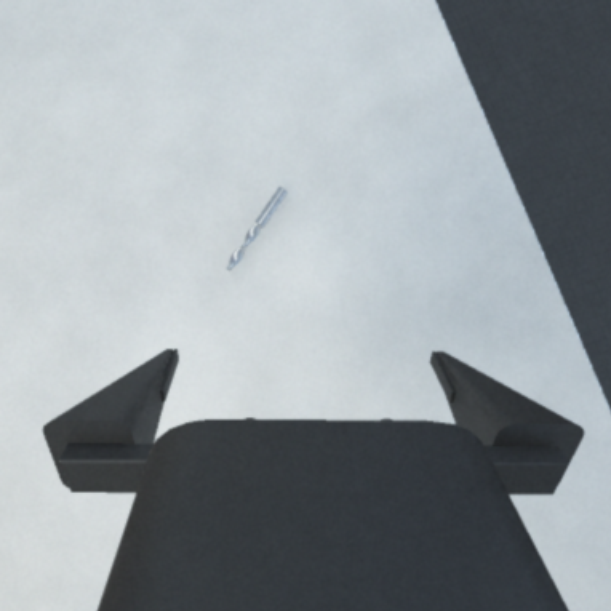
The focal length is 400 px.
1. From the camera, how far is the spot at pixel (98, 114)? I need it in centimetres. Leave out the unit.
28.6
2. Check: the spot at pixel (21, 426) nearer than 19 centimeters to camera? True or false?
False
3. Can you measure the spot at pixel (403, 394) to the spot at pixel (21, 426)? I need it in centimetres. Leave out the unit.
27.4
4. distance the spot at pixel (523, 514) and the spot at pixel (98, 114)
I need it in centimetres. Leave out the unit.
40.6
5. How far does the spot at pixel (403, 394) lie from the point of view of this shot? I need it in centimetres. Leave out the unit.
28.3
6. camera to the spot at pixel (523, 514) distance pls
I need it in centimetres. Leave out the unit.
28.3
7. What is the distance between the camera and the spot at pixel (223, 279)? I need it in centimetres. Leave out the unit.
28.6
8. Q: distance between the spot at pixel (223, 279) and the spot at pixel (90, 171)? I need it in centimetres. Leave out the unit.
13.2
